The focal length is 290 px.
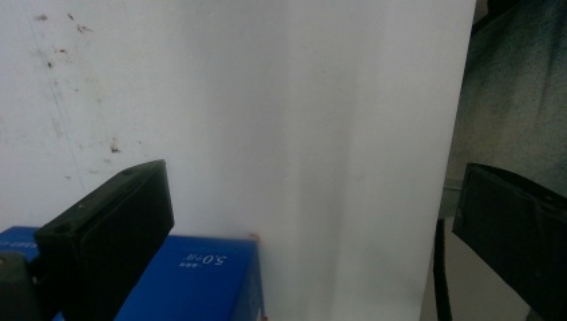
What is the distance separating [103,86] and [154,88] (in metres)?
0.041

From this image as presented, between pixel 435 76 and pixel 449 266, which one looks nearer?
pixel 435 76

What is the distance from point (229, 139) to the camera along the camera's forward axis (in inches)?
8.55

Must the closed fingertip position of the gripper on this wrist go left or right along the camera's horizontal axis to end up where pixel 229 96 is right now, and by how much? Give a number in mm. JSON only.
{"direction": "left", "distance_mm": 48}

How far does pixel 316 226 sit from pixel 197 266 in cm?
9.7

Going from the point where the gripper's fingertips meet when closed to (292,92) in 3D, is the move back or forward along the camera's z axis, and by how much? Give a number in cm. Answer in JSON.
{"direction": "forward", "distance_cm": 8.7}

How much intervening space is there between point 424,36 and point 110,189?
0.187 metres

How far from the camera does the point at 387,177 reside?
0.698ft

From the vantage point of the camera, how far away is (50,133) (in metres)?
0.235

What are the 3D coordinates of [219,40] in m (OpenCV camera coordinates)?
(-0.042, -0.080, 0.192)

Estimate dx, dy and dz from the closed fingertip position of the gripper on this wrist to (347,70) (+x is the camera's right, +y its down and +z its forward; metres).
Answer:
(0.032, -0.065, 0.077)

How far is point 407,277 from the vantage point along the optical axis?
243mm

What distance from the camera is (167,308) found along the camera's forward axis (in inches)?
7.16

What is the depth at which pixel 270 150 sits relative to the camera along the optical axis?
0.709 ft

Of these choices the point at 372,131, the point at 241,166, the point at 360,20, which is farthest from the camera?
the point at 241,166

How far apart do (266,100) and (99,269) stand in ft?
0.518

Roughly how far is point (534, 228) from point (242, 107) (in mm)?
174

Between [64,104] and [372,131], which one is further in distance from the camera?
[64,104]

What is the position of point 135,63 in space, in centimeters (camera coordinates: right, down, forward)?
(-10.4, -6.9, 20.5)

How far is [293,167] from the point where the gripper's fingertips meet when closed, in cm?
10.6

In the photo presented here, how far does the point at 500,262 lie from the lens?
0.075 meters

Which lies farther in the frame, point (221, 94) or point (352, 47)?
point (221, 94)

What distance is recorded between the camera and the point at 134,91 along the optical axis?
21.3 centimetres

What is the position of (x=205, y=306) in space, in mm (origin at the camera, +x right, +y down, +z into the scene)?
(-49, 93, 182)

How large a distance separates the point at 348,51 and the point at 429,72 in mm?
54

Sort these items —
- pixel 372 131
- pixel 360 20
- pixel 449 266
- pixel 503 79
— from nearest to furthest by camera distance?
pixel 360 20, pixel 372 131, pixel 503 79, pixel 449 266

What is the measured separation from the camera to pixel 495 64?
29.5 centimetres
